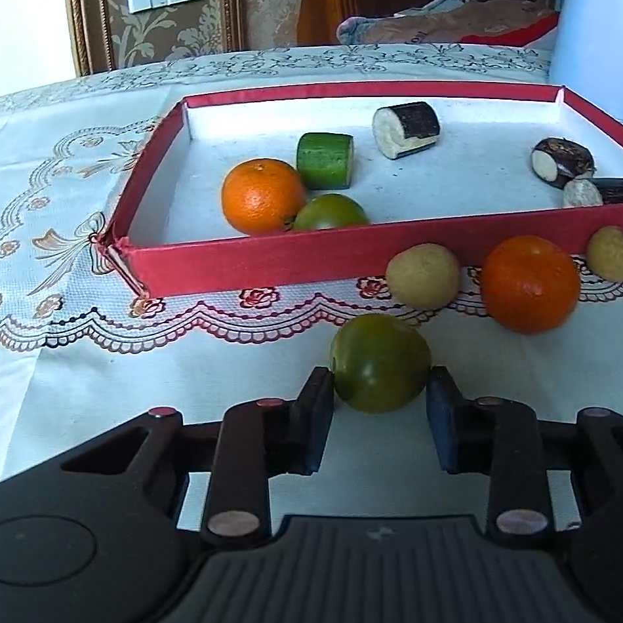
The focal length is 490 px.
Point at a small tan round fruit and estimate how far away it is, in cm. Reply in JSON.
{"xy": [422, 276], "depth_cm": 19.8}
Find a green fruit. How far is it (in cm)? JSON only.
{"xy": [378, 359], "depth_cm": 14.8}
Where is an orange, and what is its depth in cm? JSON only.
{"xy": [528, 279], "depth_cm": 18.9}
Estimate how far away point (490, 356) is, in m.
0.191
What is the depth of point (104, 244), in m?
0.189
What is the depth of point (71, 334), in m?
0.187
